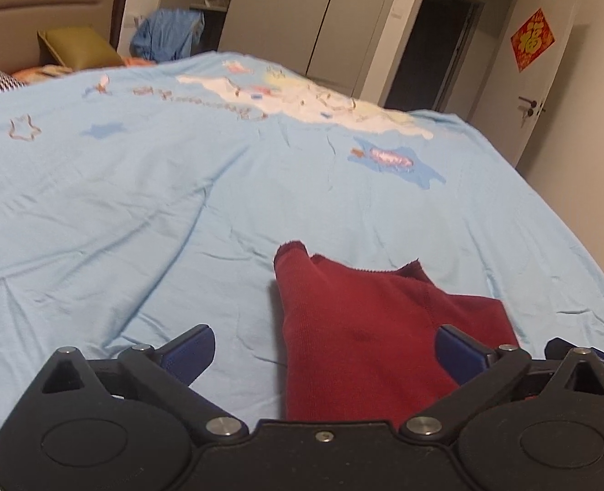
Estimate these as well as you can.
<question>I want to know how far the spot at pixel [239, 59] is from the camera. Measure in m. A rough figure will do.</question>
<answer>1.49 m</answer>
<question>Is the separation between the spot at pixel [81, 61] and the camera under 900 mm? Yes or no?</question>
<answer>no</answer>
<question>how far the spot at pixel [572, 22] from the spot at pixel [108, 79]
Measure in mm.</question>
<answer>2608 mm</answer>
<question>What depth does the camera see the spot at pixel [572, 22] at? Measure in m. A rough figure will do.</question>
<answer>1.34 m</answer>
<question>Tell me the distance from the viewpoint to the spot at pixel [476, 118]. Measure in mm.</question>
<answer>2582 mm</answer>
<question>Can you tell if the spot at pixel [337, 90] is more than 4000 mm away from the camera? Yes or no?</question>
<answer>no</answer>
